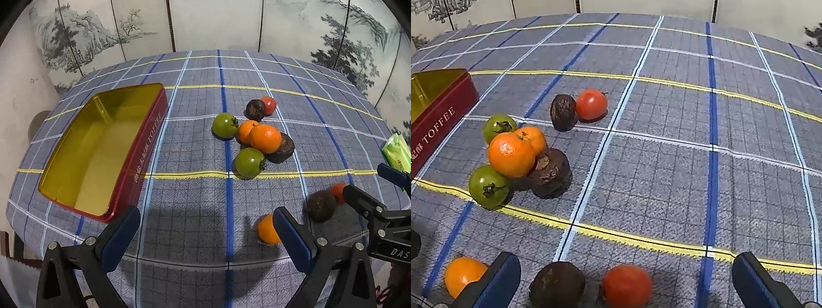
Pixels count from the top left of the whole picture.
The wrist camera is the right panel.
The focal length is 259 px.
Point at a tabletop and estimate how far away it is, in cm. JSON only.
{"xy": [754, 156], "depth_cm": 23.6}
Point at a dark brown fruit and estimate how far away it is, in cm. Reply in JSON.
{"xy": [557, 289], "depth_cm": 13.9}
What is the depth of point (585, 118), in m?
0.262
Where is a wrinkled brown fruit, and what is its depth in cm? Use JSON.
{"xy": [550, 173], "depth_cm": 19.1}
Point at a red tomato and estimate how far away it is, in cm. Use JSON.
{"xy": [627, 287], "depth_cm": 14.2}
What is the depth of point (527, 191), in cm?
21.7
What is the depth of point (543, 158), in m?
0.204
